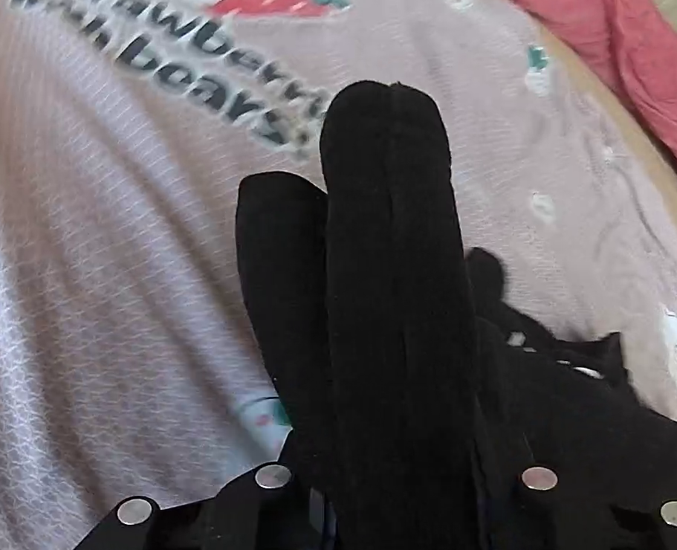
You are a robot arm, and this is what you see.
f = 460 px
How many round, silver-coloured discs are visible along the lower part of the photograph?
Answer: Four discs.
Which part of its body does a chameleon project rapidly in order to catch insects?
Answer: A chameleon projects its long, sticky tongue to catch insects.
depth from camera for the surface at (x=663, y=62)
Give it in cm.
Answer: Roughly 73.9 cm.
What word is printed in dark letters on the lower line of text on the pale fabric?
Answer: The word "bears" is printed on the lower line of text.
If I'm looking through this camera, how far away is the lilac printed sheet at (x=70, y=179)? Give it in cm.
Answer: The depth is 14.4 cm.
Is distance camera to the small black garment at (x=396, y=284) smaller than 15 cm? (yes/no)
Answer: Yes
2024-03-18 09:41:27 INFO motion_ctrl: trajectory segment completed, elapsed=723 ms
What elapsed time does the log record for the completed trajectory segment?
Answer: The log records an elapsed time of 723 ms.
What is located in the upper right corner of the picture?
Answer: It is a piece of reddish-pink cloth with folds in it.
